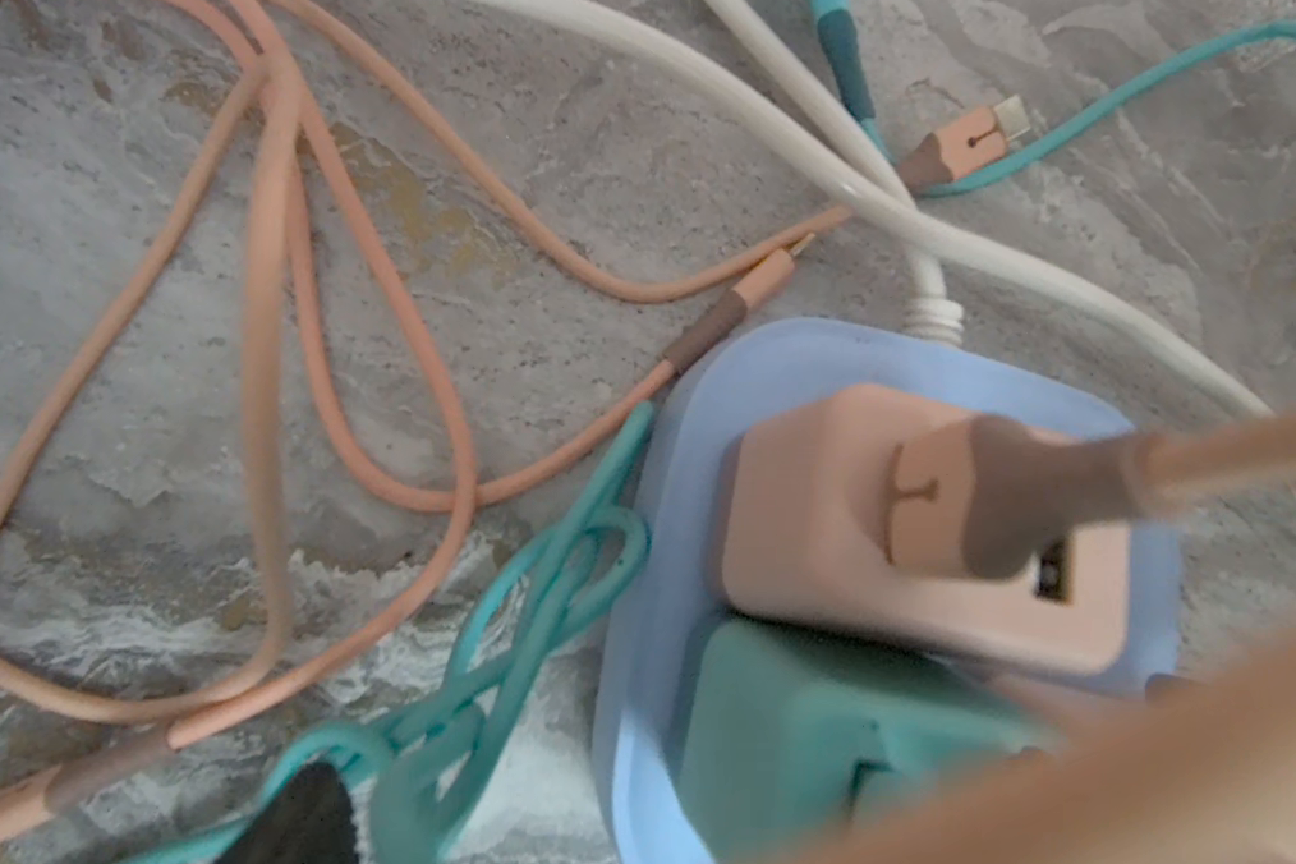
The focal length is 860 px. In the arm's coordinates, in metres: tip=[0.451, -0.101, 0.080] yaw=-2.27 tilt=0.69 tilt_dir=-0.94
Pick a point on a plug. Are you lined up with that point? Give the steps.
Plug: at (1032, 612)
Spot straight below the gripper: (612, 714)
Gap right in the picture ≈ 0.041 m
Gap up in the picture ≈ 0.018 m
Picture right, in the arm's axes = (cos(yaw), sin(yaw)) = (cos(-2.27), sin(-2.27)) = (-0.644, -0.765)
Picture up, in the arm's axes = (-sin(yaw), cos(yaw)) = (0.765, -0.644)
Move = gap right × picture right + gap up × picture up = 0.041 × (-0.644, -0.765) + 0.018 × (0.765, -0.644) = (-0.013, -0.043) m
Goal = tip + move = (0.451, -0.101) + (-0.013, -0.043) = (0.438, -0.144) m
Length of the move = √((-0.013)² + (-0.043)²) = 0.045 m
Lined up (within 0.02 m)? 0.045 ≥ 0.02, so no
